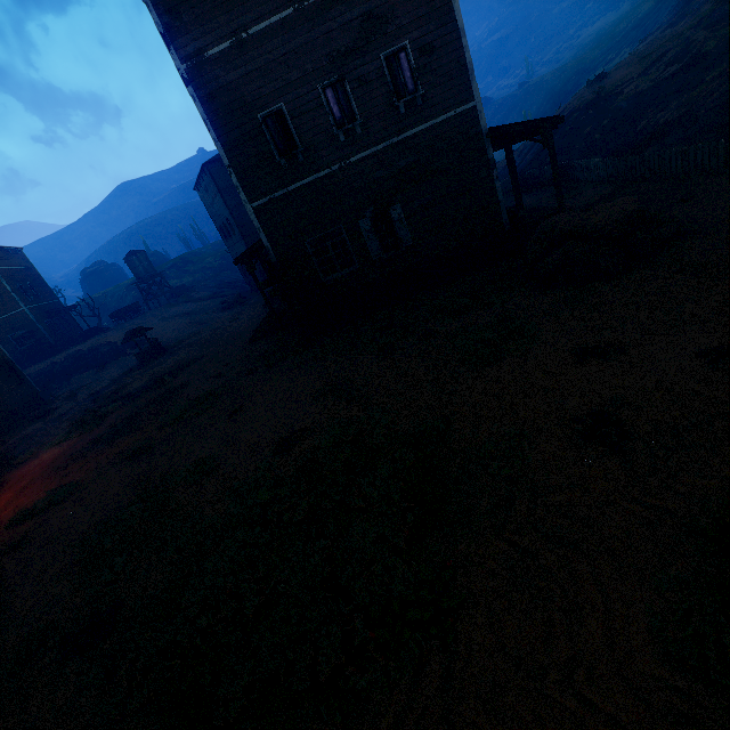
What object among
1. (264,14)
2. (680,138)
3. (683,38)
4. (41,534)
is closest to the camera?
(41,534)

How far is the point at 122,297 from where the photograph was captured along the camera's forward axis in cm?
5691

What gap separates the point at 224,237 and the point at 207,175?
748 cm

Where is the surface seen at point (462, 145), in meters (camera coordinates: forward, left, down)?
(11.65, -3.11, -7.01)

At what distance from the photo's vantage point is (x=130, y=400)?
668 inches

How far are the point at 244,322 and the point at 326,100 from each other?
15.3 meters

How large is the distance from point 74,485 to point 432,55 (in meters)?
16.2

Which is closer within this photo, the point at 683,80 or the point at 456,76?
the point at 456,76

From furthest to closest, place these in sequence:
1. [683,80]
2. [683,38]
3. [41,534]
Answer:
[683,38] > [683,80] > [41,534]

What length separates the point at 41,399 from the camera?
87.4ft

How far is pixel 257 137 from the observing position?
11.4 meters

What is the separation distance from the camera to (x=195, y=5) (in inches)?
397

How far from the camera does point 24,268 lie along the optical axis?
38.3 metres

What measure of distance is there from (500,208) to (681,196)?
216 inches

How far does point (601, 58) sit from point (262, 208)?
233 feet

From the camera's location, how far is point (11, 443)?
1938cm

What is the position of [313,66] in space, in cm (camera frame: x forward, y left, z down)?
(1072, 152, -876)

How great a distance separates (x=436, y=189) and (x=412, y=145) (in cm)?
154

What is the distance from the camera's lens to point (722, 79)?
1537 cm

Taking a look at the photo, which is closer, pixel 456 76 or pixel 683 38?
pixel 456 76

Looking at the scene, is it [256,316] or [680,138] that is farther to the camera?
[256,316]

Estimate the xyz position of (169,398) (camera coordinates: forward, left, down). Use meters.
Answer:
(14.77, 7.92, 1.36)

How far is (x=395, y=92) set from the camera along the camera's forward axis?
11180mm
